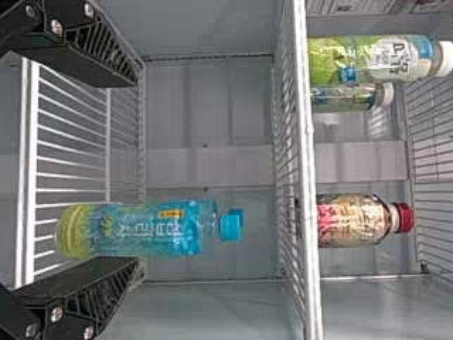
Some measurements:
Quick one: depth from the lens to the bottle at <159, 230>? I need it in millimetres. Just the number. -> 340
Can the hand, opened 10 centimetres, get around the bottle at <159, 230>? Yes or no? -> Yes.
